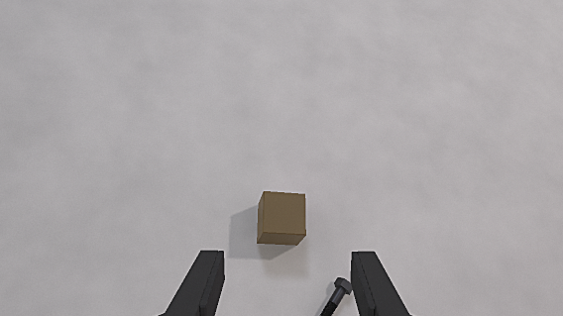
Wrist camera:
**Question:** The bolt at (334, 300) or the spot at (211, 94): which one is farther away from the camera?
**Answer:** spot at (211, 94)

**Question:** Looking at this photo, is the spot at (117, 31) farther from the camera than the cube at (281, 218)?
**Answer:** yes

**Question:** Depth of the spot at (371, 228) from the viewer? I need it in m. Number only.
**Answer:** 0.353

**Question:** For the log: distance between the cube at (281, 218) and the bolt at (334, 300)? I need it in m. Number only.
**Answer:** 0.071

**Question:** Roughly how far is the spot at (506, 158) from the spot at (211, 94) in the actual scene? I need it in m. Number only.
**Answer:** 0.284

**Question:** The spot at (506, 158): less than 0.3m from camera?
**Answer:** no

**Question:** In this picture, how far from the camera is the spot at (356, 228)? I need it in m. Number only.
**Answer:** 0.350

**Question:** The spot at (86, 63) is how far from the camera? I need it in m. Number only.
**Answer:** 0.369

